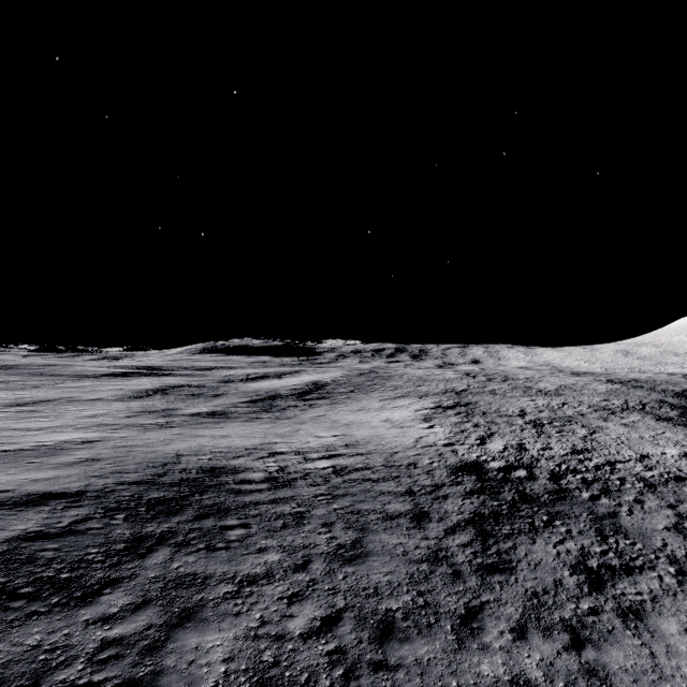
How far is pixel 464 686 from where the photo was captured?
20.2 feet

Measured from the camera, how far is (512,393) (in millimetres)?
42844

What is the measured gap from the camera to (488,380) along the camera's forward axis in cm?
5450

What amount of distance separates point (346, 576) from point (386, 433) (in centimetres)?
1659

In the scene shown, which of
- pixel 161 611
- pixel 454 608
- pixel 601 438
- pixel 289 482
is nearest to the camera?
pixel 161 611

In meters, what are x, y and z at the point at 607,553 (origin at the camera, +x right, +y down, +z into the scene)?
(8.33, 6.63, 10.85)

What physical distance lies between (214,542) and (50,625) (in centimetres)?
382

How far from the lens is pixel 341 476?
15984 mm

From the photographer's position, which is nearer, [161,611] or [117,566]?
[161,611]

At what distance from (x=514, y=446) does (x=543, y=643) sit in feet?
53.1

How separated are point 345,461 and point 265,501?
617cm

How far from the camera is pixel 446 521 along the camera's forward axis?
12352mm

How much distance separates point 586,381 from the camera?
168ft

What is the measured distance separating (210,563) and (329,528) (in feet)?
12.4

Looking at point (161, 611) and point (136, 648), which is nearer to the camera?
point (136, 648)

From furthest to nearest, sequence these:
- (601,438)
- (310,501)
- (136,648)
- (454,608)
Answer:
1. (601,438)
2. (310,501)
3. (454,608)
4. (136,648)

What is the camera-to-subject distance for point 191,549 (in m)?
9.36

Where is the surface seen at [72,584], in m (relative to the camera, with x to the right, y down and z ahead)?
(-5.97, 5.31, 7.56)

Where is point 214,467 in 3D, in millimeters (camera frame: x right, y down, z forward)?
(-5993, 5744, 15914)

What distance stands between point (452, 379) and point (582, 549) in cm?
4647

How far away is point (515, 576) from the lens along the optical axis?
9.48 meters

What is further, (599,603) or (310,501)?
(310,501)

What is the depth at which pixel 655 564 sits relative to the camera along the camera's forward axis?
10.3 metres
